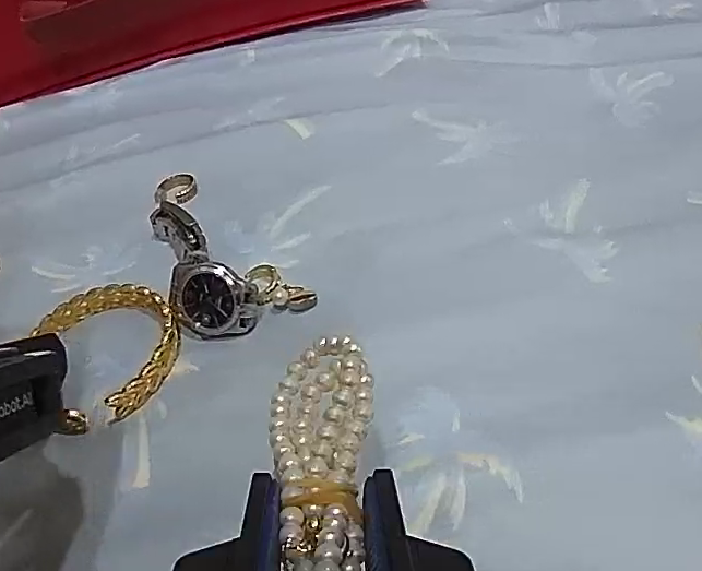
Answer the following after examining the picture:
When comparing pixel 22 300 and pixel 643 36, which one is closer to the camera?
pixel 22 300

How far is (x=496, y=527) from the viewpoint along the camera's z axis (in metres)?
0.16

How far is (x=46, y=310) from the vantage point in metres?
0.24

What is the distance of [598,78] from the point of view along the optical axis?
30.0 cm

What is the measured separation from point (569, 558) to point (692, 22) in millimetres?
327

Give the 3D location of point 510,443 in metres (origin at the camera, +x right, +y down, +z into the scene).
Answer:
(0.043, 0.042, 0.173)

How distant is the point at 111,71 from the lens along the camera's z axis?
396mm

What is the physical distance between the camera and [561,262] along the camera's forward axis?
217mm

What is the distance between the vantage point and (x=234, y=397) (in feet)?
0.65

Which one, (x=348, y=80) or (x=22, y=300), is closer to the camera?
(x=22, y=300)

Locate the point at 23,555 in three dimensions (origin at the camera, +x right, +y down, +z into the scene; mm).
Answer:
(-95, 77, 168)

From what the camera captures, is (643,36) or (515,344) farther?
(643,36)

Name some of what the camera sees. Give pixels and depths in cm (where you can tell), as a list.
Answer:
- pearl bracelet (325, 470)
- blue sheet (701, 165): 24.5 cm

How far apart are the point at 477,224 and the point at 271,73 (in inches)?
6.53

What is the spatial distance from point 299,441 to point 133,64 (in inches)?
13.12

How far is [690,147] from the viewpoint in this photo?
0.835ft

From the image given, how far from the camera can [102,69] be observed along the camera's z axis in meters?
0.40

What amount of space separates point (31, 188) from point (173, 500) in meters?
0.21
